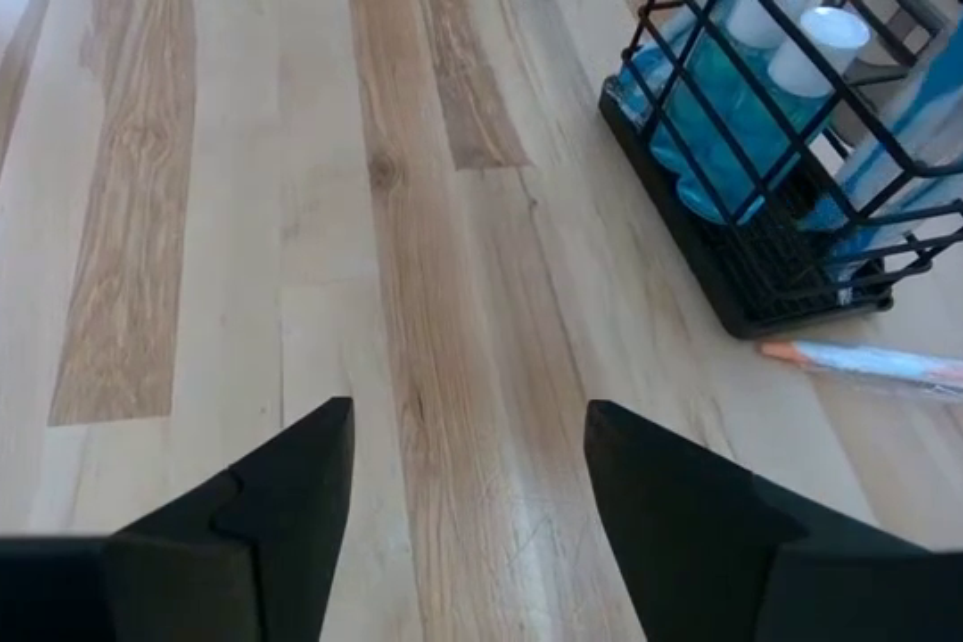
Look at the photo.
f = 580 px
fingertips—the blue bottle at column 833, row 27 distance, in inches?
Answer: Approximately 7.7 in.
